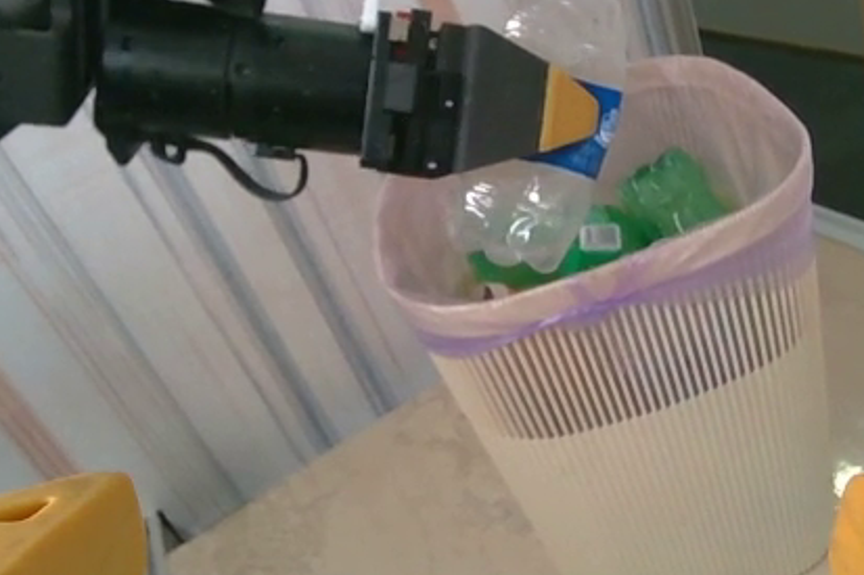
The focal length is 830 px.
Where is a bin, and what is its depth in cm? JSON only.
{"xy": [641, 394], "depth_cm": 43.7}
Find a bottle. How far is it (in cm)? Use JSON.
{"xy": [515, 212], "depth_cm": 38.0}
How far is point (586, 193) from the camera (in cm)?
38.6
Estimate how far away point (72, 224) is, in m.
0.719
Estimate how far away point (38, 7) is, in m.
0.315
